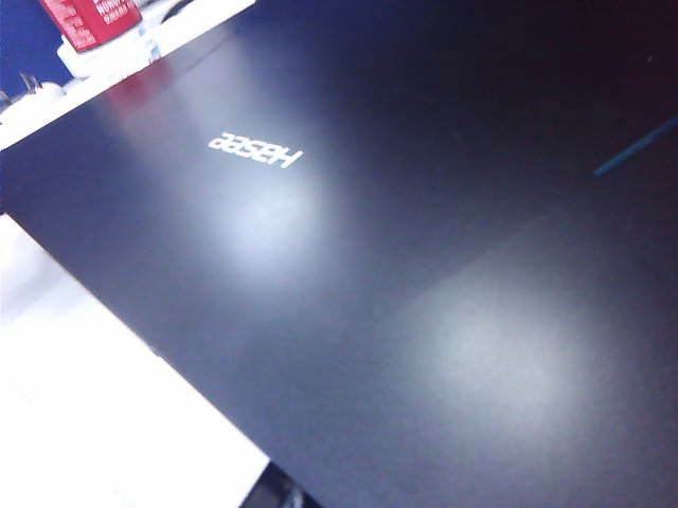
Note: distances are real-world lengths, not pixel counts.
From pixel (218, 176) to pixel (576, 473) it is 13 cm.
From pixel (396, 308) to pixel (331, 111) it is 10 cm.
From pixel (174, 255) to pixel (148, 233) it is 2 cm.
